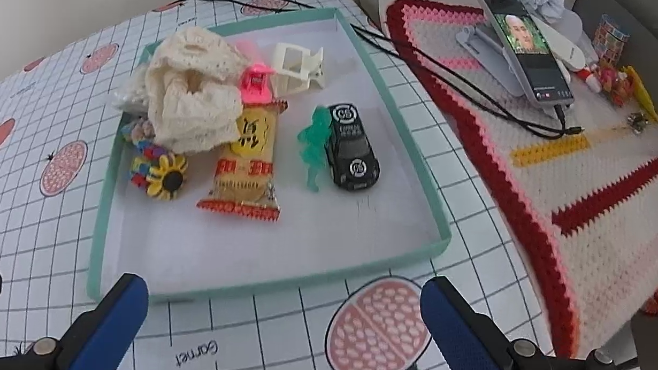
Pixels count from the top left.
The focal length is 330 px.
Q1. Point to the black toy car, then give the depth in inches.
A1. x=350, y=145, 8.7 inches

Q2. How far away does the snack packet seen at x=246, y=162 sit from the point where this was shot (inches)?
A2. It's roughly 8.9 inches from the lens.

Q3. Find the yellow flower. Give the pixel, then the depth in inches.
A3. x=160, y=172, 8.8 inches

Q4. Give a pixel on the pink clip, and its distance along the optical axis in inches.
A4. x=257, y=82, 10.1 inches

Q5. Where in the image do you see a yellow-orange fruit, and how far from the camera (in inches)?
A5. This photo doesn't show any yellow-orange fruit.

